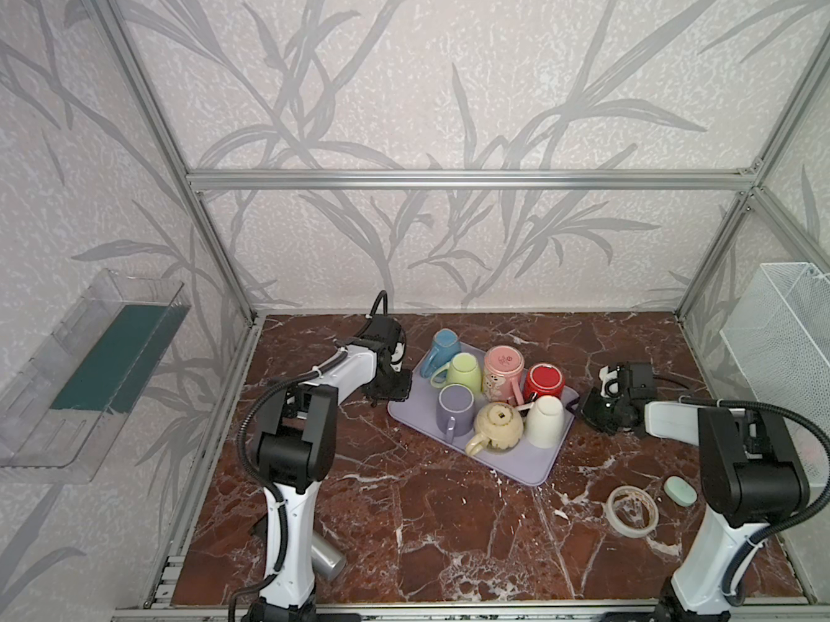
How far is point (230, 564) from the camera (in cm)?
83.6
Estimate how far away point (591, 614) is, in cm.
79.2
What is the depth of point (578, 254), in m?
1.155
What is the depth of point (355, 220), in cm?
106.8
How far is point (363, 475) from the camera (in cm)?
94.6
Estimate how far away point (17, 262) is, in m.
0.616
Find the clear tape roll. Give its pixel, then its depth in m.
(631, 511), 0.896 m
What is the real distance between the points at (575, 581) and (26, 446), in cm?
86.9
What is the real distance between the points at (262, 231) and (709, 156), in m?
1.001
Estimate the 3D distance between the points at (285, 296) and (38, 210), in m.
0.617
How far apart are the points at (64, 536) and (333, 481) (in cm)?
42.3
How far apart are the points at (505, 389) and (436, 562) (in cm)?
37.3
